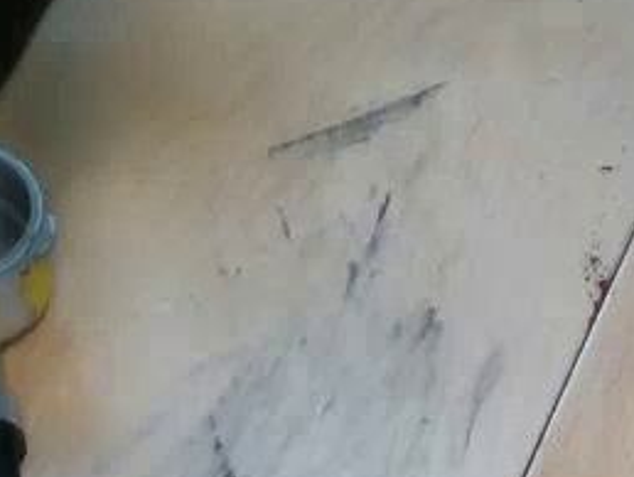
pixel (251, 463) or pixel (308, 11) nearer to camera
Pixel (251, 463)

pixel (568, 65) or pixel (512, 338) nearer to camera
Pixel (512, 338)

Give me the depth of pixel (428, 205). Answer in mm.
482 millimeters

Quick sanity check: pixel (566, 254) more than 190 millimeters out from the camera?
Yes

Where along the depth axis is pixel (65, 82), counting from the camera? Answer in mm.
507 millimeters

